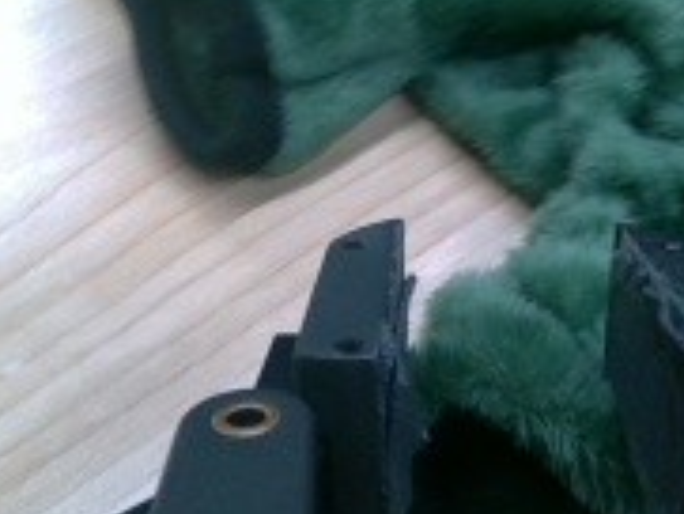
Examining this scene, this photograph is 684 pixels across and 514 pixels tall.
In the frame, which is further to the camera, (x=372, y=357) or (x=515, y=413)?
(x=515, y=413)

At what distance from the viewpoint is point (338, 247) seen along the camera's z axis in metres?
0.10

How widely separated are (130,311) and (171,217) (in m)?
0.02

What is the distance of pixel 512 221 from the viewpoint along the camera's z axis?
0.16m

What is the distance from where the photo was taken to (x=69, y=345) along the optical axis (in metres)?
0.13

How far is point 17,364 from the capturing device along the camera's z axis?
0.12 m

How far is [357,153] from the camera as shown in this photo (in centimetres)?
16.6

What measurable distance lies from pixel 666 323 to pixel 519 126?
0.09 meters

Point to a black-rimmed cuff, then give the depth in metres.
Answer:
[553, 394], 0.098 metres

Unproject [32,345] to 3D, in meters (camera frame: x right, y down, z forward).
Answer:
(-0.046, 0.013, 0.128)

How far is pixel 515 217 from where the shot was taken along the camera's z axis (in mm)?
160

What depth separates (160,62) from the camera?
0.16 meters

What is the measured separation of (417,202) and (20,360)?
0.07 metres

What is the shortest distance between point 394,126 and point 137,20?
0.05m

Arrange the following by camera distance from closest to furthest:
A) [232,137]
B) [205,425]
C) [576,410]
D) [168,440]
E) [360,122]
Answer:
[205,425] < [576,410] < [168,440] < [232,137] < [360,122]

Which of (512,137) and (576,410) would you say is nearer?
(576,410)

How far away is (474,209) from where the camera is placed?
6.28 inches

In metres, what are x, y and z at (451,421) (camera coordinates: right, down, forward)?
(0.014, 0.021, 0.104)
